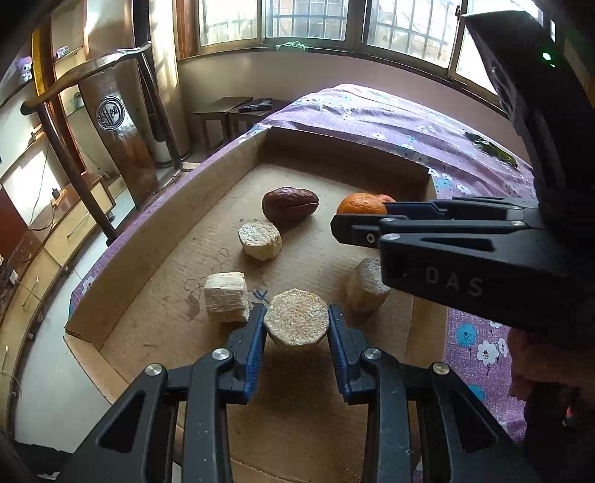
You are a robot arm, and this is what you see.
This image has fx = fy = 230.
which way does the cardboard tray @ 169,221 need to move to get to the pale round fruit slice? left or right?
right
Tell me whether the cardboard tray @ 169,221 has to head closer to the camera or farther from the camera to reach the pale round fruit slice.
closer
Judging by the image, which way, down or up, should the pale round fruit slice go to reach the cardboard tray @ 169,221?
up
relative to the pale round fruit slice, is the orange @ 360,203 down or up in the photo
up
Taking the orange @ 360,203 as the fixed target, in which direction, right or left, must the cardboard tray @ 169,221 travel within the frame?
right
